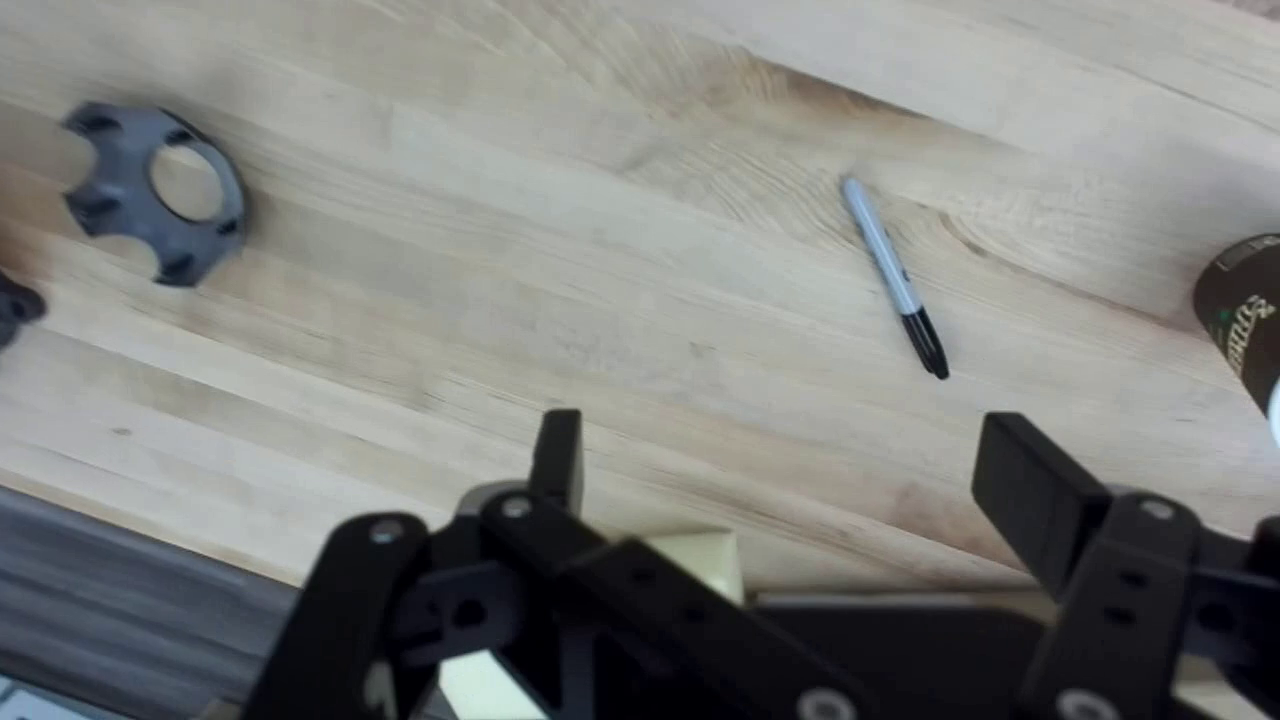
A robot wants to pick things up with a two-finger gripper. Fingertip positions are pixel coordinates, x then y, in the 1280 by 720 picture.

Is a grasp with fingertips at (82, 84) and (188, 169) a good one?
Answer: Yes

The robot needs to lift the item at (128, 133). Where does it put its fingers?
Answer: [[72, 89], [192, 171]]

